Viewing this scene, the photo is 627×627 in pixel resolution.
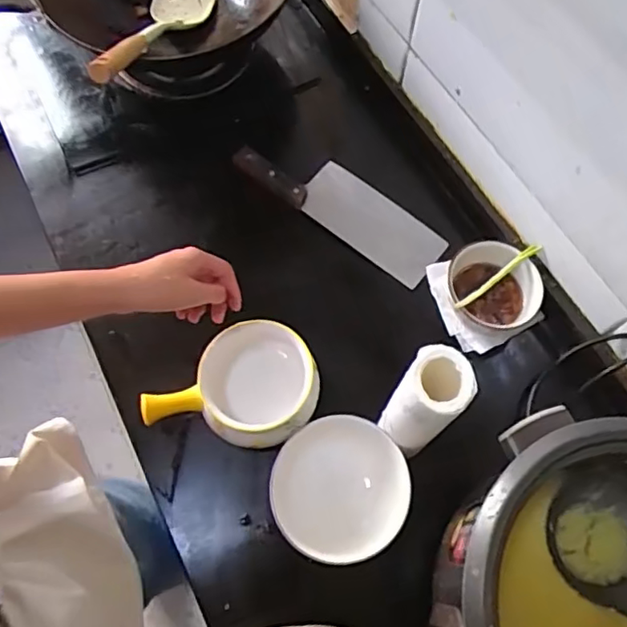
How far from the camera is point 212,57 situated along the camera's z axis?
848mm

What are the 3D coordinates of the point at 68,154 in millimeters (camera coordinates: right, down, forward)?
(-360, -235, 859)

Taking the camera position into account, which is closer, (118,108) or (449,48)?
(449,48)

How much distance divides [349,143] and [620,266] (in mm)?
553

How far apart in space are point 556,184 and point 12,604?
24.65 inches

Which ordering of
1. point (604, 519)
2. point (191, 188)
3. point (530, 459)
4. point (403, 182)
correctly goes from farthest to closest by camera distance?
1. point (403, 182)
2. point (191, 188)
3. point (604, 519)
4. point (530, 459)

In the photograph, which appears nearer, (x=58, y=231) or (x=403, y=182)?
(x=58, y=231)

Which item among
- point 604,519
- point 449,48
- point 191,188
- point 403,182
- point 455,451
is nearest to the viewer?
point 604,519

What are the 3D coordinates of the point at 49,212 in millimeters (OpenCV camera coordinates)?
(-358, -139, 800)

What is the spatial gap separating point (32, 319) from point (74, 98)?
1.745 ft

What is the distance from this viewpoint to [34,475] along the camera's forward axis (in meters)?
0.531

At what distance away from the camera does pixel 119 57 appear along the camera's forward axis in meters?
0.639

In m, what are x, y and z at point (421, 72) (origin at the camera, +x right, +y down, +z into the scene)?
(0.147, -0.330, 0.766)

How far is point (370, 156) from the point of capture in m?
1.073

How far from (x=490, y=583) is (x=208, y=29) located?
779 millimetres

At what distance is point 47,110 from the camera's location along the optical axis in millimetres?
879

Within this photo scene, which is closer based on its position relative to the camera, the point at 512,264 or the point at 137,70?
the point at 512,264

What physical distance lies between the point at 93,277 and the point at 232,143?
0.390 metres

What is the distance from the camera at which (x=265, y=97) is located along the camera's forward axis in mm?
924

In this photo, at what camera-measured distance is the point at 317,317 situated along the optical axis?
0.846 m

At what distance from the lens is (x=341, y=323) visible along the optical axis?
0.844 meters

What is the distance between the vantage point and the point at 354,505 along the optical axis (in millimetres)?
615

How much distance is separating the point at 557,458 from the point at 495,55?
0.427 metres
